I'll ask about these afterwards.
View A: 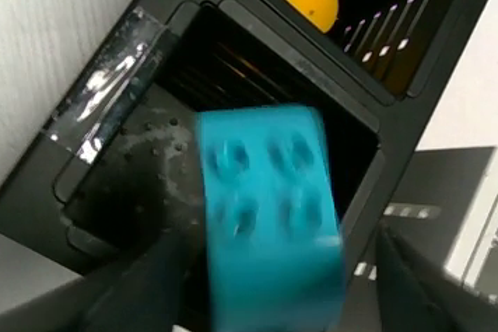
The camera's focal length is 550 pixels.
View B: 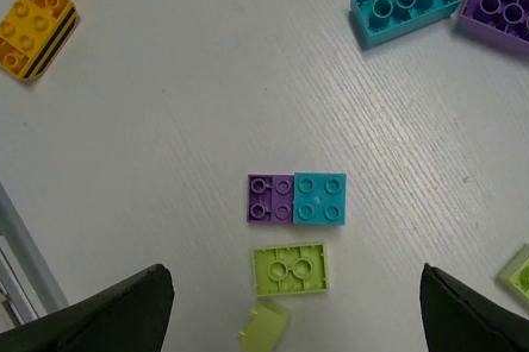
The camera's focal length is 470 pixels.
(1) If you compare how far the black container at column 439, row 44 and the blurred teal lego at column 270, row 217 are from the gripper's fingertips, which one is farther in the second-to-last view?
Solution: The black container.
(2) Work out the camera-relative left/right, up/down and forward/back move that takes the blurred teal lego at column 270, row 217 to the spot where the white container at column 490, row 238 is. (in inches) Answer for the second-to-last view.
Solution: 3.2 in to the right, 0.6 in down and 3.2 in forward.
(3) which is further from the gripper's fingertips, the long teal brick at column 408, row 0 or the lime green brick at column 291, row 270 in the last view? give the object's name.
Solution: The long teal brick.
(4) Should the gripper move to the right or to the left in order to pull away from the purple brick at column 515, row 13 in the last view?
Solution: Left.
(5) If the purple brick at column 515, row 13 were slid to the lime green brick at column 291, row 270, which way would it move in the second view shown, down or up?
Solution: Down.
